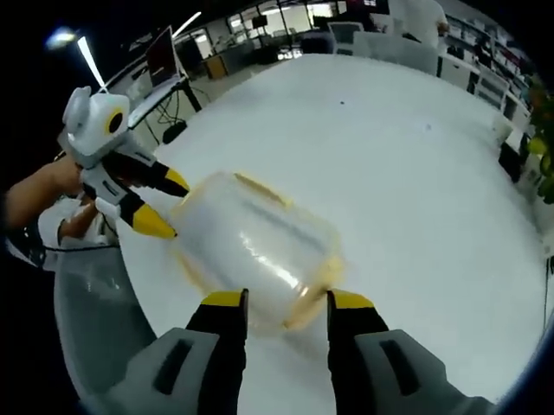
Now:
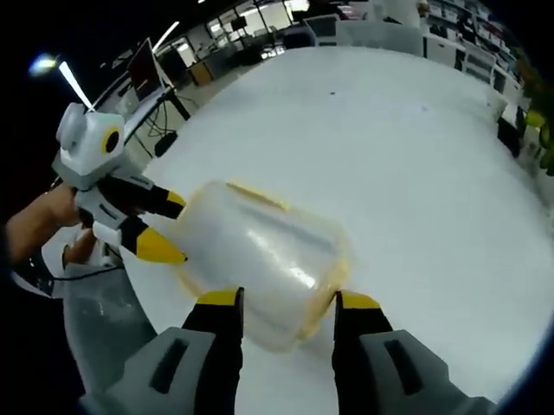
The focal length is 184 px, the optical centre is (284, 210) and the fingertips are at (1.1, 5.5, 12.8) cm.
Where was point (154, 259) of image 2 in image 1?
[148, 232]
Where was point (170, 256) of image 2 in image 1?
[163, 231]
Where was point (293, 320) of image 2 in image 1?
[280, 309]
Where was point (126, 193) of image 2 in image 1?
[128, 168]
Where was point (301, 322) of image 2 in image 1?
[292, 313]
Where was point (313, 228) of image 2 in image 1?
[310, 226]
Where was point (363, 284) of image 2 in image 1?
[354, 285]
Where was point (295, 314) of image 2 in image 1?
[283, 304]
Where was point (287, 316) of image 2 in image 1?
[275, 304]
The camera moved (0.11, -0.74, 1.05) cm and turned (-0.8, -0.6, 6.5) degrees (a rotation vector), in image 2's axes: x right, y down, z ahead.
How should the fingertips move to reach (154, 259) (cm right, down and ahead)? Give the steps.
In image 1: (148, 232)
Lens distortion: too large to triangulate
Estimated depth ≈ 12.6 cm
Right of the camera ≈ -11.2 cm
Down from the camera ≈ 4.3 cm
Offset = (right, down, depth) − fingertips = (-11.2, 4.3, 12.6) − (1.1, 5.5, 12.8) = (-12.3, -1.2, -0.2) cm
Would the fingertips close on that exact spot? no
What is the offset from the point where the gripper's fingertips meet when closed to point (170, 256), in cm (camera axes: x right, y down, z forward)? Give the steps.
In image 1: (163, 231)
Lens distortion: too large to triangulate
Estimated depth ≈ 13.6 cm
Right of the camera ≈ -10.0 cm
Down from the camera ≈ 4.1 cm
Offset = (right, down, depth) − fingertips = (-10.0, 4.1, 13.6) − (1.1, 5.5, 12.8) = (-11.1, -1.4, 0.8) cm
Would the fingertips close on that exact spot? no
